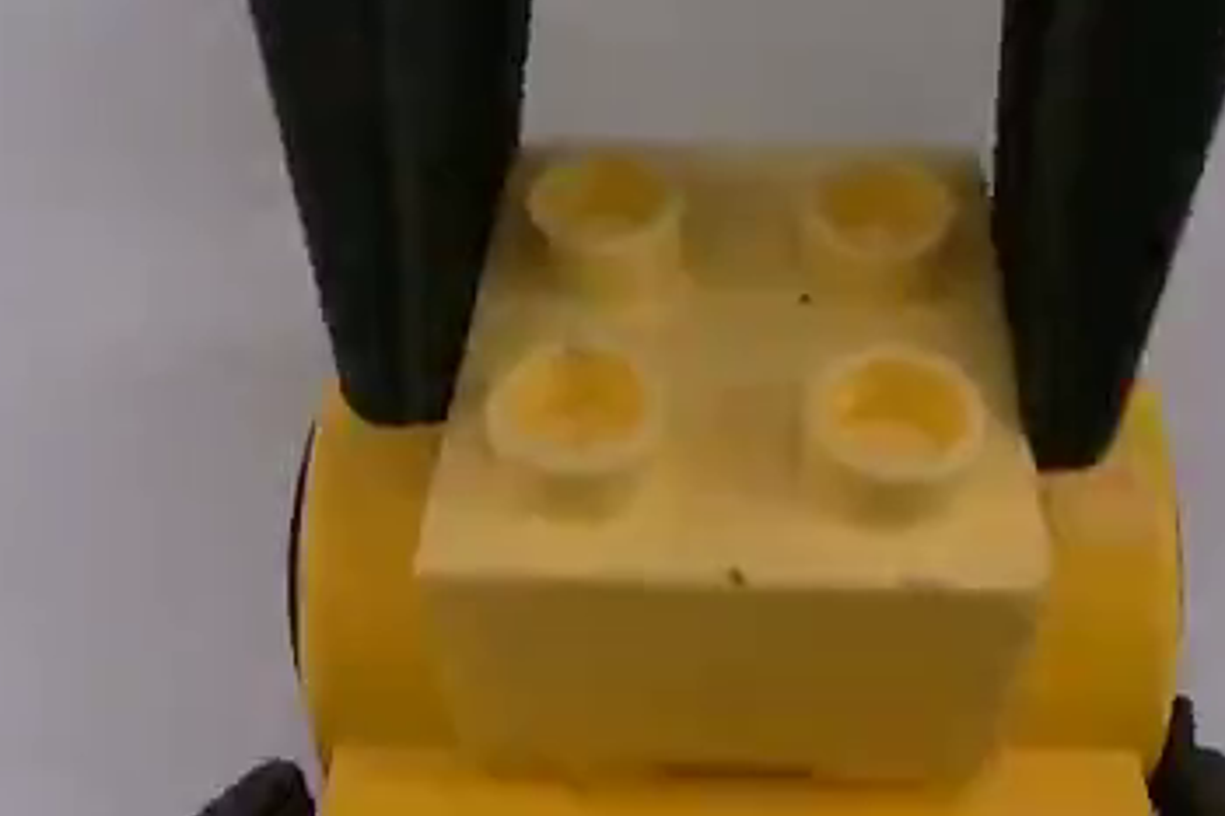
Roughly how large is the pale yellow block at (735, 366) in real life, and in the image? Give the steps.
True size ~ 3.8 cm
Edges: (730, 771), (738, 147)
Size in the image = sqrt((738 - 730)**2 + (771 - 147)**2) = 624 px
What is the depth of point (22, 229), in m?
0.141
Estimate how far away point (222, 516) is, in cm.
12.0
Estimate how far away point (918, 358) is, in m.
0.072
